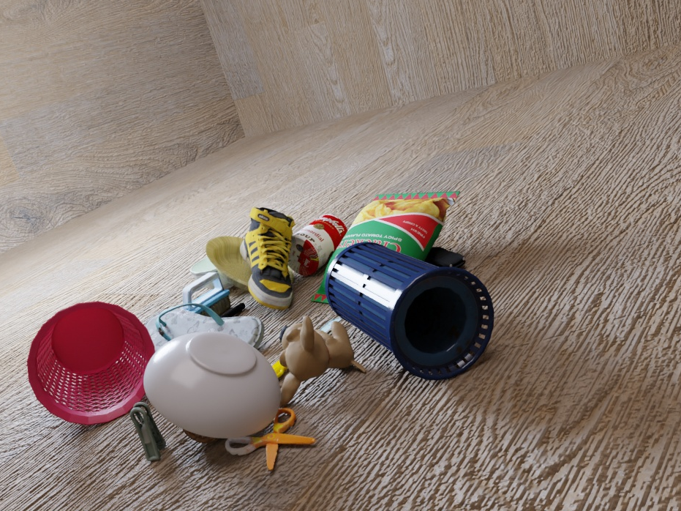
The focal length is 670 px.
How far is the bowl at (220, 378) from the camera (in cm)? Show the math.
Opposite edges: (143, 385), (280, 385)
True span across the line of sight ≈ 17.2 cm
Apparent span = 280 - 143 = 137 px
Depth = focal length * true span / apparent span = 670 * 17.2 / 137 = 84.1 cm
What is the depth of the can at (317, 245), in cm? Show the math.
Opposite edges: (333, 215), (294, 272)
True span across the line of sight ≈ 13.9 cm
Apparent span = sqrt((333 - 294)^2 + (272 - 215)^2) = 69 px
Depth = focal length * true span / apparent span = 670 * 13.9 / 69 = 135.0 cm
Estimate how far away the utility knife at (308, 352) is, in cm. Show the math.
Opposite edges: (305, 316), (305, 380)
True span across the line of sight ≈ 9.6 cm
Apparent span = 380 - 316 = 64 px
Depth = focal length * true span / apparent span = 670 * 9.6 / 64 = 100.5 cm
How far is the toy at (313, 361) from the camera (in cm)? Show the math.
Opposite edges: (280, 404), (364, 368)
True span across the line of sight ≈ 12.4 cm
Apparent span = sqrt((364 - 280)^2 + (404 - 368)^2) = 91 px
Depth = focal length * true span / apparent span = 670 * 12.4 / 91 = 91.3 cm
